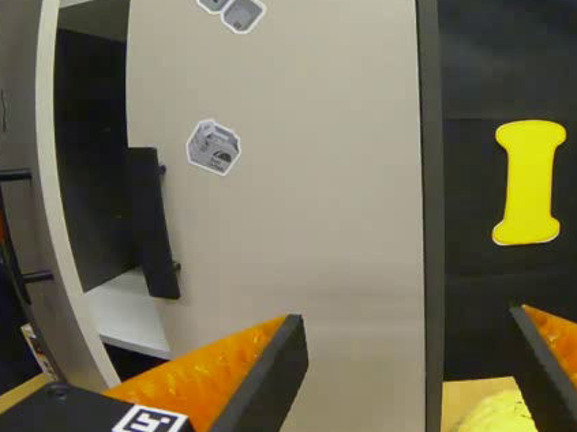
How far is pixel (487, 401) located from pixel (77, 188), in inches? 28.8 inches.
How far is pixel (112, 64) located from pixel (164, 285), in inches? 18.2 inches.
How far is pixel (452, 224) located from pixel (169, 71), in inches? 28.5 inches.
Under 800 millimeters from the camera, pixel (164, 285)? Yes.
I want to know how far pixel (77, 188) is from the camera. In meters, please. 0.601 meters.
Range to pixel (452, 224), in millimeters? 891 millimeters.
